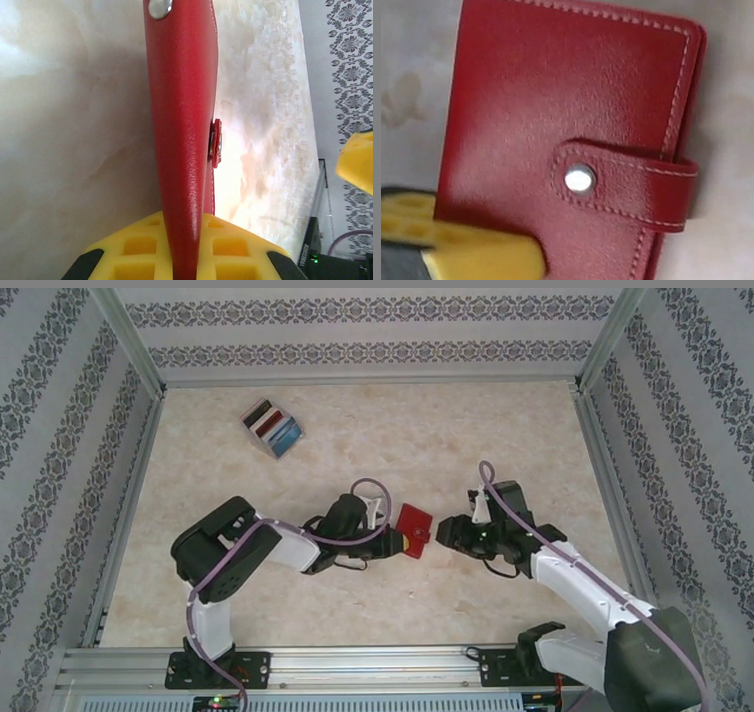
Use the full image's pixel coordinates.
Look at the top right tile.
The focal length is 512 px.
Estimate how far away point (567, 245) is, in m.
0.168
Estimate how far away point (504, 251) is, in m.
0.165
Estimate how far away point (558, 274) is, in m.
0.173
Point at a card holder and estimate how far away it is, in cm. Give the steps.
Location: (567, 125)
Edges: (445, 139), (694, 182)
Span in the image = √((694 − 445)² + (182 − 139)²) = 253 px
Actual span ≈ 8.2 cm
Depth = focal length × actual span / span in the image = 512 × 8.2 / 253 = 16.6 cm
